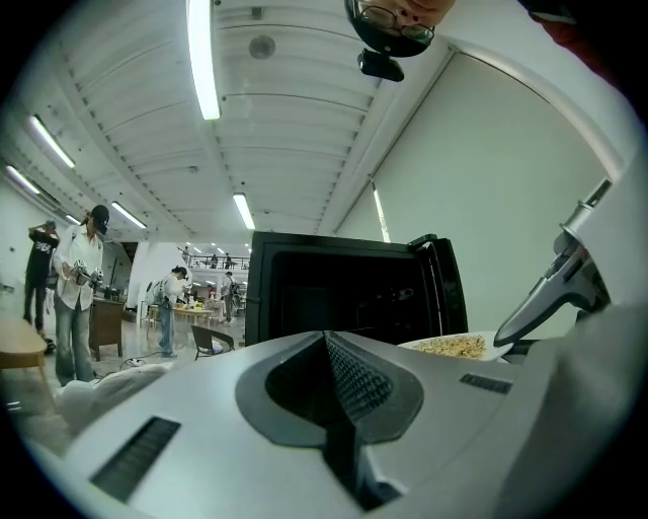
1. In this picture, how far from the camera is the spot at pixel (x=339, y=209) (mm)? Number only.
3374
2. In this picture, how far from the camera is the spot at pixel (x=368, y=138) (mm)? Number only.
1889
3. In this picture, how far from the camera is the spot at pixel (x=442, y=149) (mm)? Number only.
1084
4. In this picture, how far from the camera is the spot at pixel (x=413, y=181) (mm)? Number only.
1543
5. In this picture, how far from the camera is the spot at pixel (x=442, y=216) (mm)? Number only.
1180
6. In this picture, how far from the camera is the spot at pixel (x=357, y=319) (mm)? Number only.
494
